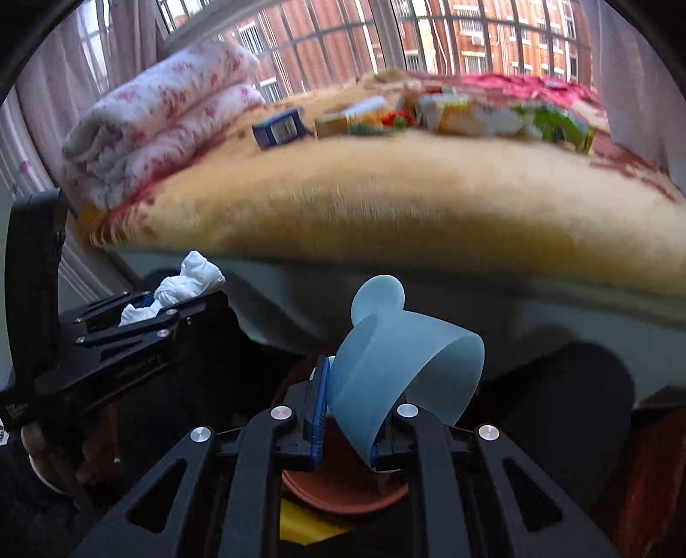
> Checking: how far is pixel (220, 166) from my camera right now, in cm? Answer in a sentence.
Relative to the camera, pixel (220, 166) sits at a depth of 32.5 cm.
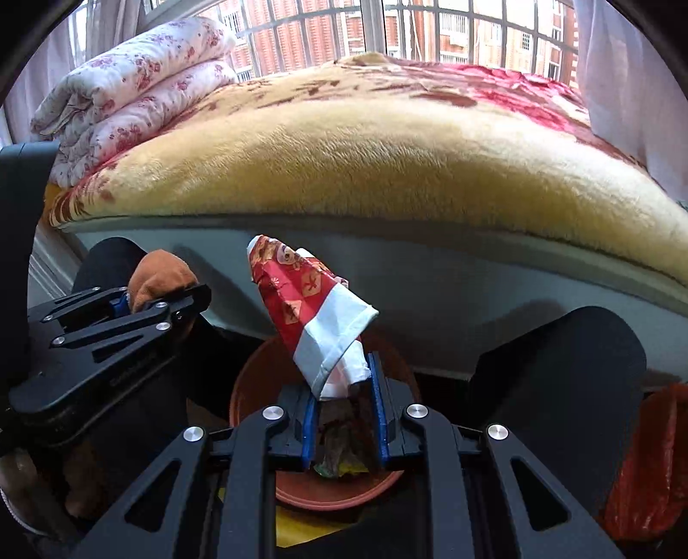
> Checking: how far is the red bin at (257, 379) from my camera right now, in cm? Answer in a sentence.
Relative to the camera, the red bin at (257, 379) sits at a depth of 34.3 cm.
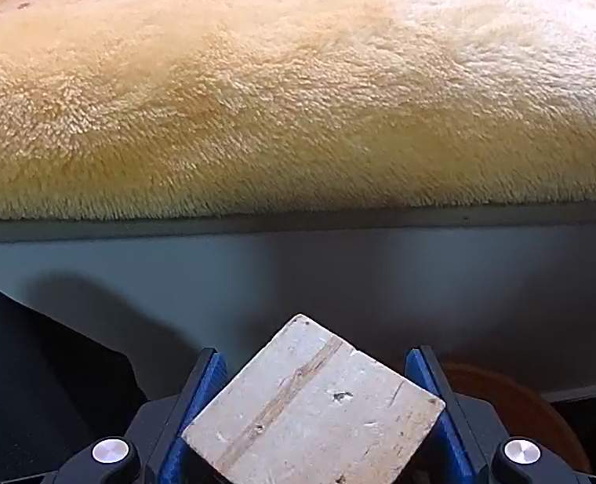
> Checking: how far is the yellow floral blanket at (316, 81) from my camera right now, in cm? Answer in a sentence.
Relative to the camera, the yellow floral blanket at (316, 81) sits at a depth of 17.9 cm.
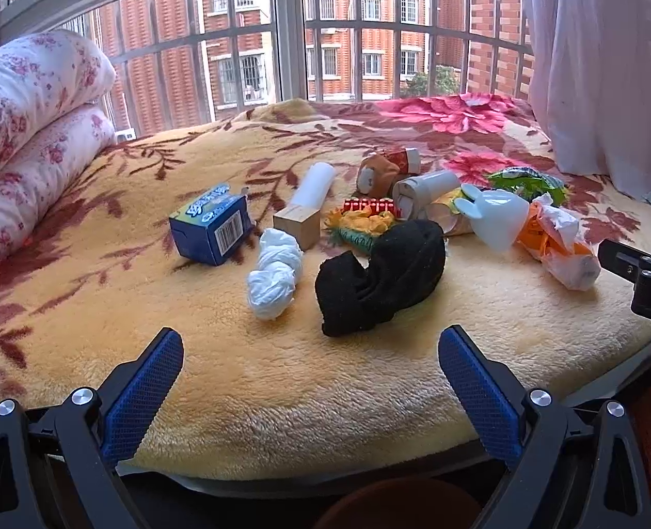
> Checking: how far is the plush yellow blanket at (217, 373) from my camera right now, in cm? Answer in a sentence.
Relative to the camera, the plush yellow blanket at (217, 373) sits at a depth of 18.4 cm.
